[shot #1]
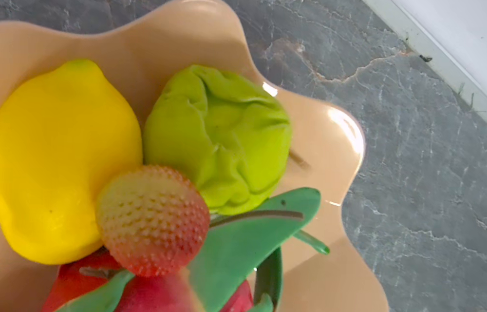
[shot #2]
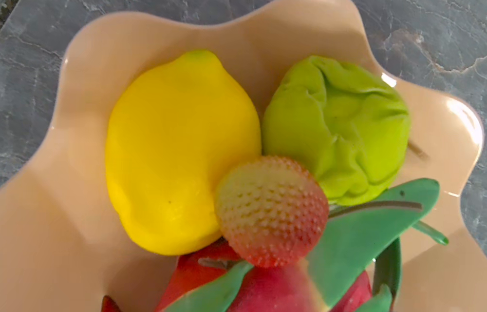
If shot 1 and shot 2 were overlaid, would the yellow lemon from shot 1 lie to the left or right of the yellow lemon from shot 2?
left
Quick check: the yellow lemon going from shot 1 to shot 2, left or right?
right
